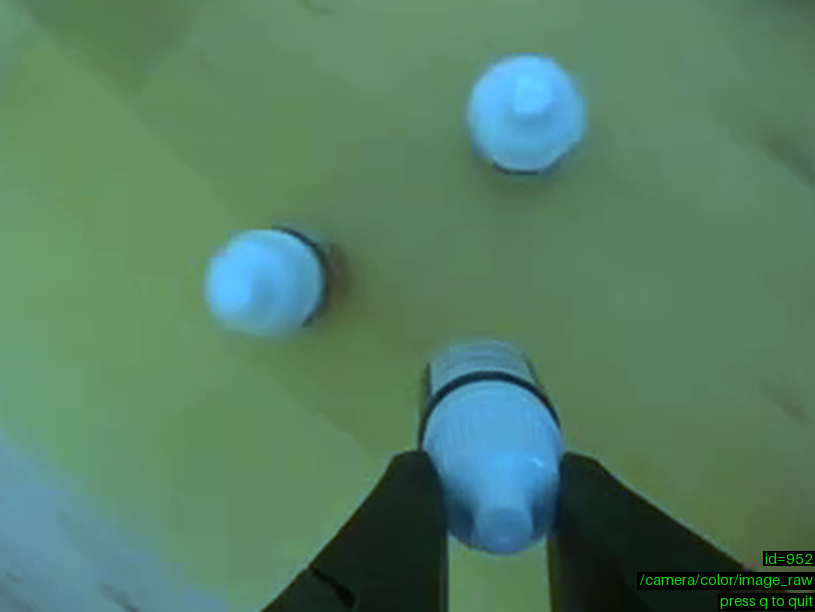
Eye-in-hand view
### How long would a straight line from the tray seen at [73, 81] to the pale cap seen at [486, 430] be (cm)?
12.7 centimetres

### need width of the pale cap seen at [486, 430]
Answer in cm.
1.3 centimetres

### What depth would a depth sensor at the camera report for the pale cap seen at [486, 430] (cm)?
10.2 centimetres

